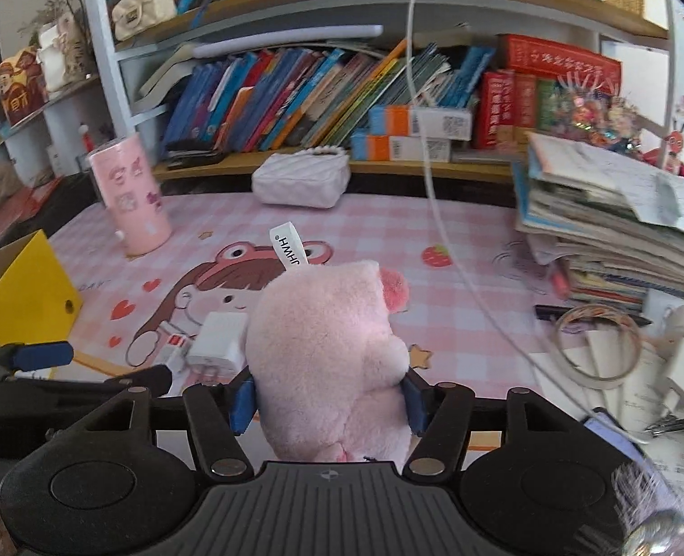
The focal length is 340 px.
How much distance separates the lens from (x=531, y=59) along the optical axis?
0.373m

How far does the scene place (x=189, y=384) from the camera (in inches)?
9.61

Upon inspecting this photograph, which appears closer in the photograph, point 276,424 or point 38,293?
point 276,424

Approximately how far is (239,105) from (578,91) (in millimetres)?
545

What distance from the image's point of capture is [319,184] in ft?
1.364

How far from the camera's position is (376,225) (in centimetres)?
41.0

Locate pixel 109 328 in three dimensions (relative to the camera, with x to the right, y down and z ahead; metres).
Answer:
(-0.254, 0.054, 0.302)

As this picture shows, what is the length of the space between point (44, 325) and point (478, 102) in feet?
2.098

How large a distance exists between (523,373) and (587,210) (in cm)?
15.3

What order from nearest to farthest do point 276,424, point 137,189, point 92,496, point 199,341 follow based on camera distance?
point 92,496 → point 276,424 → point 199,341 → point 137,189

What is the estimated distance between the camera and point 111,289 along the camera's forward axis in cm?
35.7

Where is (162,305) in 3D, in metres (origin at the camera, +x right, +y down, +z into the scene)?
(-0.193, 0.028, 0.325)

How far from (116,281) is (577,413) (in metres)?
0.515

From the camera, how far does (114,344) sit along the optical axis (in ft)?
0.930

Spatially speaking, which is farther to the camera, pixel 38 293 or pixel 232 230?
pixel 232 230

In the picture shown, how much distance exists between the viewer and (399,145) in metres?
0.455

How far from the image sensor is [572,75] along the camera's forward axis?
0.343 m

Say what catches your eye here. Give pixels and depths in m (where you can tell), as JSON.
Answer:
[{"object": "hanging white cable", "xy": [434, 206]}, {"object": "tape roll", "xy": [597, 346], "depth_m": 0.224}, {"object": "pink plush toy", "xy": [330, 350], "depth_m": 0.108}]
